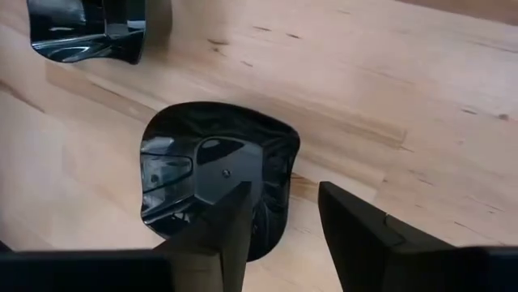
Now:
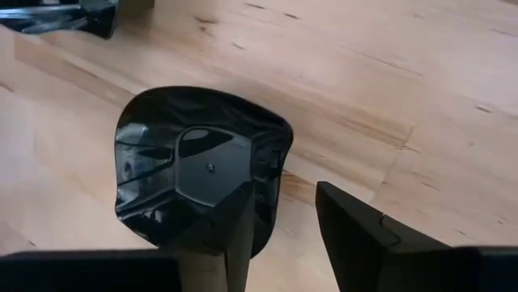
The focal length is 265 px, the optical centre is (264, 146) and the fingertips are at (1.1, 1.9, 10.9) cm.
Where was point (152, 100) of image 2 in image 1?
[174, 115]
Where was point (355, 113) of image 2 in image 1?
[355, 119]
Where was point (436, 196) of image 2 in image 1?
[432, 191]
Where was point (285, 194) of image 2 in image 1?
[296, 195]
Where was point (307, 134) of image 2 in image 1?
[312, 139]
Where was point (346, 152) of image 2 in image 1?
[348, 154]
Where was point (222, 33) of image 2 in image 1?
[233, 53]
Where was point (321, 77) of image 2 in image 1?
[324, 88]
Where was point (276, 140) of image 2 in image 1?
[284, 146]
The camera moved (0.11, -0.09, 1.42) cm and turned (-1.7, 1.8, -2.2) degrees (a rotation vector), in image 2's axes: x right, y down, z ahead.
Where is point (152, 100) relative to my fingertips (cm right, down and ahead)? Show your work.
Match in image 1: (174, 115)
Lens distortion: small
Corrected for the turn = (174, 115) rotated by (1.7, -1.8, 2.2) degrees = (166, 103)
Disparity in x = 166 - 152 = 14 px
Pixels from centre = 166 - 264 = -98 px
Depth = (focal length * move right - pixels from centre * move ahead) / disparity = (265 * 0.11 - (-98) * 1.42) / 14 = (29.15 - (-139.16)) / 14 = 168.31 / 14 = 12.0 cm
Right of the camera = (x - centre x) * depth / focal length = (152 - 264) * 12.0 / 265 = -5.1 cm
Down from the camera = (y - centre y) * depth / focal length = (100 - 146) * 12.0 / 265 = -2.1 cm
Offset = (right, down, depth) - fingertips = (-5.1, -2.1, 12.0) - (1.1, 1.9, 10.9) = (-6.2, -4.0, 1.1) cm
Is that point where the fingertips would close? no
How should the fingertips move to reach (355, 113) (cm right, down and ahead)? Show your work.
Match in image 1: (355, 119)
Lens distortion: small
Corrected for the turn = (355, 119) rotated by (1.7, -1.8, 2.2) degrees = (347, 115)
Disparity in x = 347 - 355 = -8 px, too small to triangulate
Estimated depth ≈ 11.2 cm
Right of the camera = (x - centre x) * depth / focal length = (355 - 264) * 11.2 / 265 = 3.8 cm
Down from the camera = (y - centre y) * depth / focal length = (113 - 146) * 11.2 / 265 = -1.4 cm
Offset = (right, down, depth) - fingertips = (3.8, -1.4, 11.2) - (1.1, 1.9, 10.9) = (2.7, -3.3, 0.3) cm
Is that point where the fingertips would close? no
